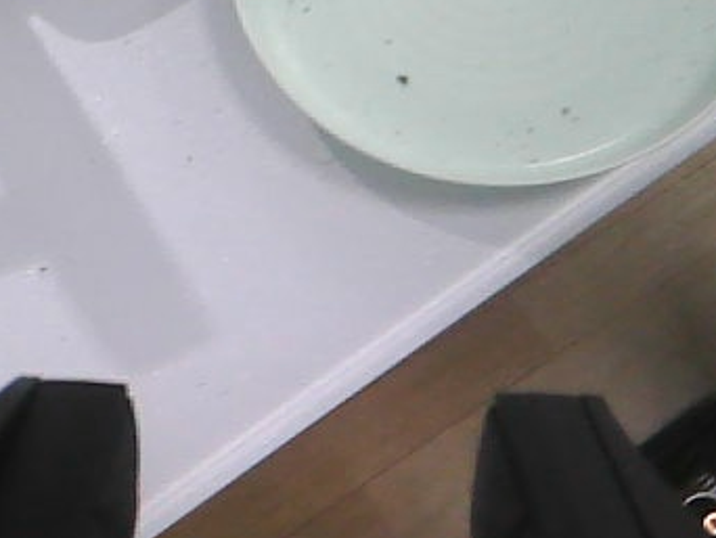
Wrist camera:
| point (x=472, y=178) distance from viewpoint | 327 mm |
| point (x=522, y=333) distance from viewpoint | 1121 mm |
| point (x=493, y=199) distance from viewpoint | 344 mm |
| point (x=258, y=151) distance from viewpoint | 354 mm |
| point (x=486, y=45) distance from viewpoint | 351 mm |
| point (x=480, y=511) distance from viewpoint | 113 mm |
